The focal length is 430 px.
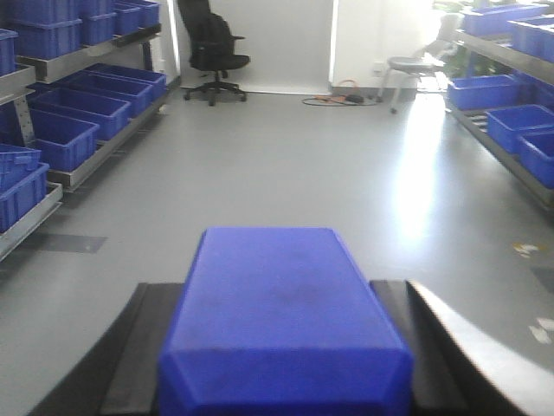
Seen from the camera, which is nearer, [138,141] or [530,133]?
[530,133]

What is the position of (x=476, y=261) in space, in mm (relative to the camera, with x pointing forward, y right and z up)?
(1847, 859, -291)

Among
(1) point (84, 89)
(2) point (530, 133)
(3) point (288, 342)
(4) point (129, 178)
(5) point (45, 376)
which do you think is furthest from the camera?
(1) point (84, 89)

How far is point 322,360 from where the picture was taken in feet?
0.24

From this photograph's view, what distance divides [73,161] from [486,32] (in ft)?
9.33

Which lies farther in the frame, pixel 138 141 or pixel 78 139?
pixel 138 141

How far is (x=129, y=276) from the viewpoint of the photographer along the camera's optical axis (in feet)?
5.72

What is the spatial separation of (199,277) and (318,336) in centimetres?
3.1

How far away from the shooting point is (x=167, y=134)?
10.858 ft

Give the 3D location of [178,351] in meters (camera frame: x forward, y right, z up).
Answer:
(0.072, -0.016, -0.026)

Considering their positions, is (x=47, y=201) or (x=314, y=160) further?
(x=314, y=160)

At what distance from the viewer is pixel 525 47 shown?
2.34 metres

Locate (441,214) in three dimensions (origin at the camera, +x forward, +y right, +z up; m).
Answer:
(2.215, 0.851, -0.109)

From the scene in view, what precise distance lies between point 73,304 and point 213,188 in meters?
1.07

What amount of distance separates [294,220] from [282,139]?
48.44 inches

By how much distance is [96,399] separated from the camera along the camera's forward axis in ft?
0.23

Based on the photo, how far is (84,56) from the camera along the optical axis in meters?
2.15

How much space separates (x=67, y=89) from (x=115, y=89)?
0.50 m

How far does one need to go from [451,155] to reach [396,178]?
61.2 centimetres

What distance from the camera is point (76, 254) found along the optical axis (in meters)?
1.86

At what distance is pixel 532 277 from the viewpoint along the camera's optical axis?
5.709 ft

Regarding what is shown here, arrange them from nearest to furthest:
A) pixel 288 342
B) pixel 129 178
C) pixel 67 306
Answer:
pixel 288 342 < pixel 67 306 < pixel 129 178

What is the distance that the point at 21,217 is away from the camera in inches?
65.69
